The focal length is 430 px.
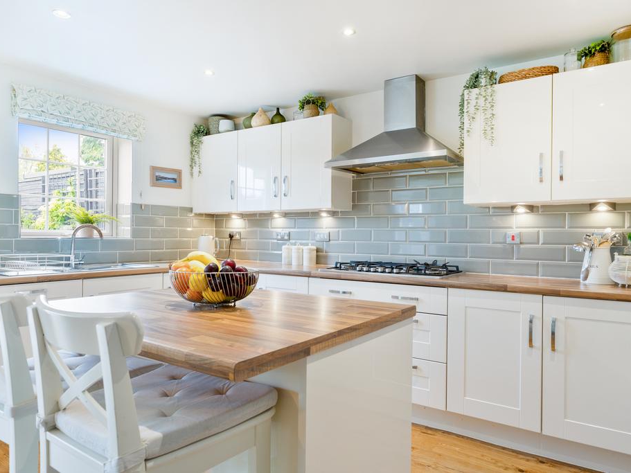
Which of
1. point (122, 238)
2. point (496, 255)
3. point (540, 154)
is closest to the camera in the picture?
point (540, 154)

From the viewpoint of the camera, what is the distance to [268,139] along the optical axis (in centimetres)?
387

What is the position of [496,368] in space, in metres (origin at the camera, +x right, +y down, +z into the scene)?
(1.06, 0.77, 2.47)

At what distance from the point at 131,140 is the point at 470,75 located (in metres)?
2.92

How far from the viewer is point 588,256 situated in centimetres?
249

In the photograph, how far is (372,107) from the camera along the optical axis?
358 centimetres

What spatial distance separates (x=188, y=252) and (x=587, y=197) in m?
3.48

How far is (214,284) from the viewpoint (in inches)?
58.5

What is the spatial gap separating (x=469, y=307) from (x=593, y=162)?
1.09 m

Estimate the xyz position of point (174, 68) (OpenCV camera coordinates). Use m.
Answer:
(-1.02, -1.22, 3.14)

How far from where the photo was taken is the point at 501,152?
2691 millimetres

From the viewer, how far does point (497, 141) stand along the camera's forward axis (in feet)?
8.89

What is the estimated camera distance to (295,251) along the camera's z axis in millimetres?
3888

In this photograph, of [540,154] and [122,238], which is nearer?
[540,154]

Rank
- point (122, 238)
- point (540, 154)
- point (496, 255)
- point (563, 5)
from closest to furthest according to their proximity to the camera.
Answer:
point (563, 5) → point (540, 154) → point (496, 255) → point (122, 238)

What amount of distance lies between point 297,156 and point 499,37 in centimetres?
176

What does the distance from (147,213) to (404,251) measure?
2.42m

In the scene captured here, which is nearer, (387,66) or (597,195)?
(597,195)

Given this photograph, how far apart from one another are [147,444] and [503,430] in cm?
229

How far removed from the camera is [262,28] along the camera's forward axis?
8.25ft

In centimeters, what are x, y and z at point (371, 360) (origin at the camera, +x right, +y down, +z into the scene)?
(18, 40, 138)

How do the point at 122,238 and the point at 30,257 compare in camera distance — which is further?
the point at 122,238

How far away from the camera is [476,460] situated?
7.72 feet
